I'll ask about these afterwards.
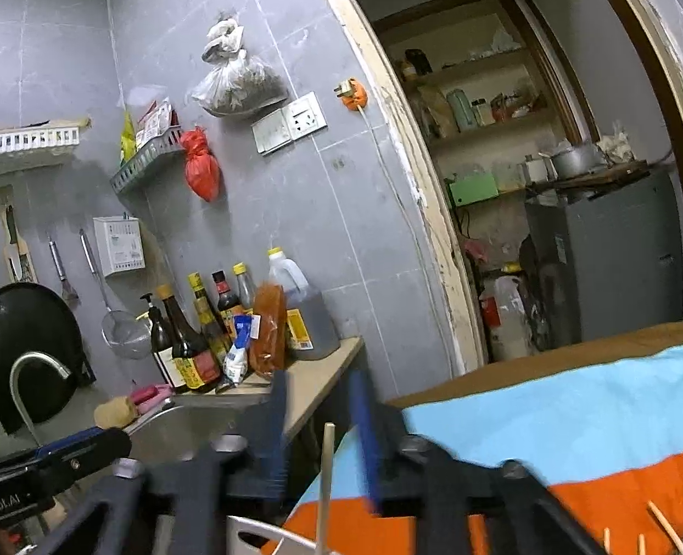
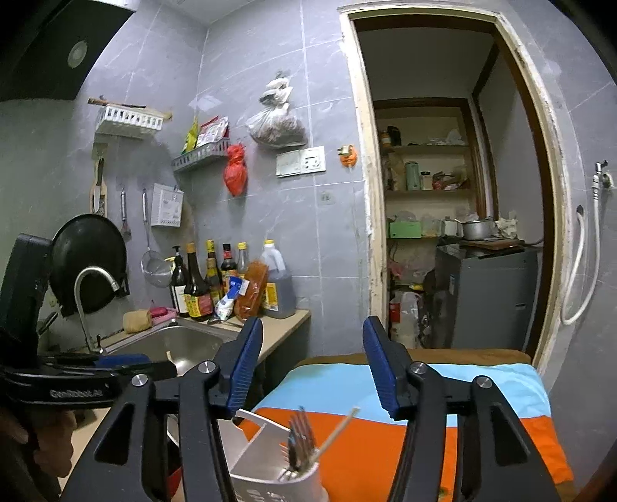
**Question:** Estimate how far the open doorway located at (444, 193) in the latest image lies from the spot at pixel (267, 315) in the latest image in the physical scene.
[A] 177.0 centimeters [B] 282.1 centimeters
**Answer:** [A] 177.0 centimeters

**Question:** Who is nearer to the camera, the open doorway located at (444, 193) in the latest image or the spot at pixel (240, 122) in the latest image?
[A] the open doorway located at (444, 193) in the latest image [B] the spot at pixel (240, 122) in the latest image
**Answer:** [B] the spot at pixel (240, 122) in the latest image

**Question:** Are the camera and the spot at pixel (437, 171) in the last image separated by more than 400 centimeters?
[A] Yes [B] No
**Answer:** [B] No

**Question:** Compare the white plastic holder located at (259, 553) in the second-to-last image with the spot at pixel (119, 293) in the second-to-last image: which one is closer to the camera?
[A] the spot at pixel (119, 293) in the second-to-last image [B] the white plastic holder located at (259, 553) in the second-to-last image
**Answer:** [B] the white plastic holder located at (259, 553) in the second-to-last image

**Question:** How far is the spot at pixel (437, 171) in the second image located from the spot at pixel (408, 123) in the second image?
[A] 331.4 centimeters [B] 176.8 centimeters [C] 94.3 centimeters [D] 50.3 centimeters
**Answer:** [D] 50.3 centimeters

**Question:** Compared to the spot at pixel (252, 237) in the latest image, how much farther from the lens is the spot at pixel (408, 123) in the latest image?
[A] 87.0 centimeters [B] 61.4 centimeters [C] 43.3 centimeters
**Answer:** [A] 87.0 centimeters

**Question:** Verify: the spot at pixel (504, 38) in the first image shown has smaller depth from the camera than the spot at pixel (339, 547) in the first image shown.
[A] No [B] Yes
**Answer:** [A] No

